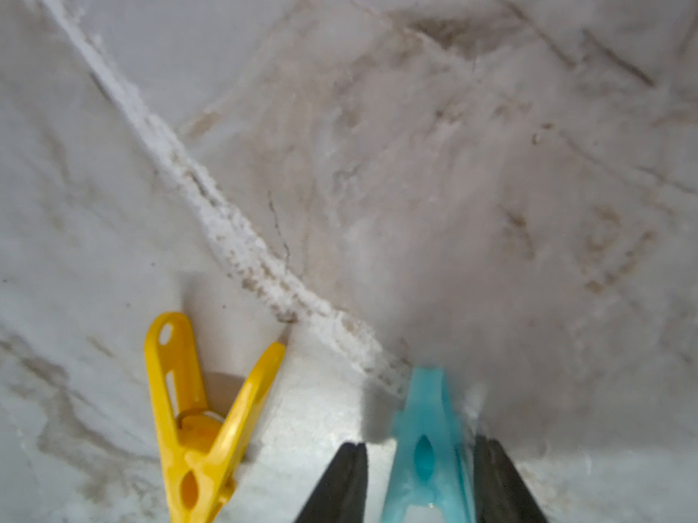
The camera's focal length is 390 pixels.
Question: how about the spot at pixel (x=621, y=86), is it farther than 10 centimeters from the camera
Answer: No.

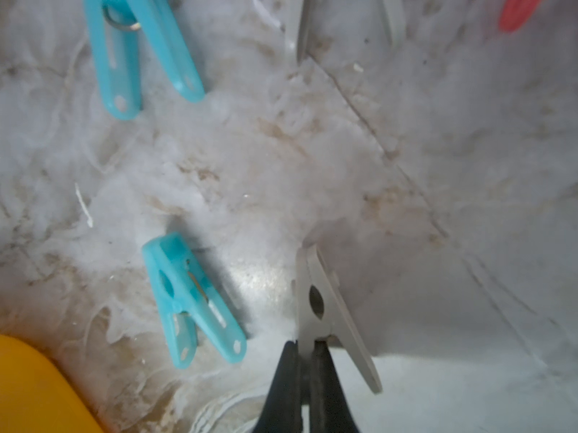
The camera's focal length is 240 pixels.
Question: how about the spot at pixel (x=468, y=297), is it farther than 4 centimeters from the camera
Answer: Yes.

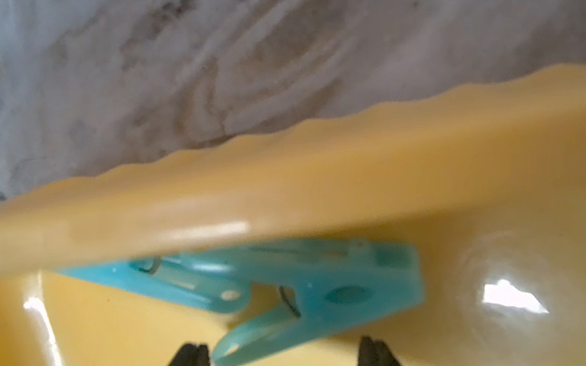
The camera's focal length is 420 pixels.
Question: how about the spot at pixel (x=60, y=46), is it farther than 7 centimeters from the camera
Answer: Yes.

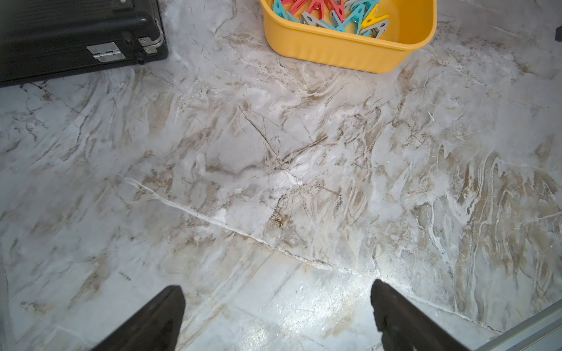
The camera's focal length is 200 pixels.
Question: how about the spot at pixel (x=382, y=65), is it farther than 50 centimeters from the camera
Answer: No.

